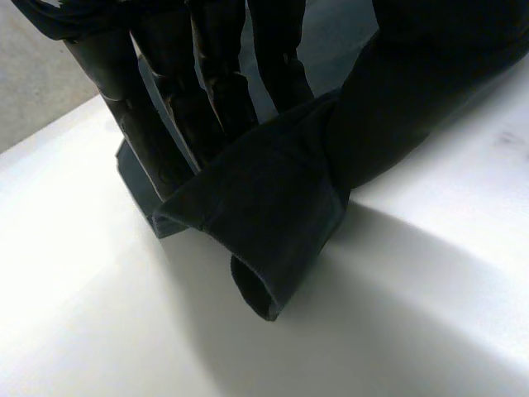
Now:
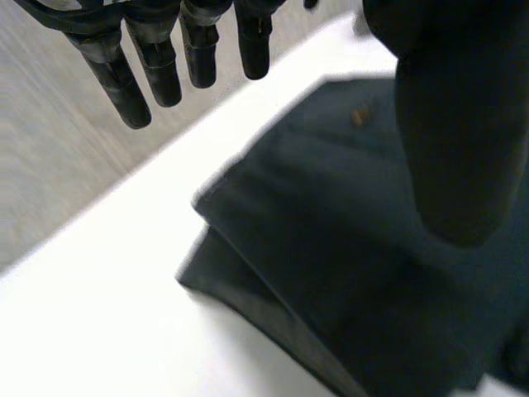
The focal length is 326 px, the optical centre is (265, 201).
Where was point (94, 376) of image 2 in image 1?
[106, 173]
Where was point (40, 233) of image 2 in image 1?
[42, 118]
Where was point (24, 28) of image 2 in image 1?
out of view
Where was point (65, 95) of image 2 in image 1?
out of view
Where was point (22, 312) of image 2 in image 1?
[30, 162]
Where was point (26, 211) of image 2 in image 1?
[29, 92]
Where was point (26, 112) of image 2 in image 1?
out of view
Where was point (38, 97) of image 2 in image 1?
out of view
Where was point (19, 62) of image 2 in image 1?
out of view
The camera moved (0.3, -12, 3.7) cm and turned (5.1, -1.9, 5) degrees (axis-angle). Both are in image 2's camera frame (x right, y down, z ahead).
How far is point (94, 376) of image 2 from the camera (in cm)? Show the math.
In image 1: (106, 173)
Lens distortion: small
Without the rotation = (106, 173) rotated by (-5.1, 1.9, -5) degrees = (119, 216)
Disparity in y = 216 - 376 = -160 px
Pixels from centre = 216 - 201 = 15 px
Depth = (focal length * move down - pixels from centre * move ahead) / disparity = (326 * (-12) - 15 * 3.7) / (-160) = (-3912 - 55.5) / (-160) = -3967.5 / (-160) = 24.8 cm
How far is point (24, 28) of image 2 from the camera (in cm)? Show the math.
In image 1: out of view, so can't triangulate
Estimated depth: about 49.8 cm
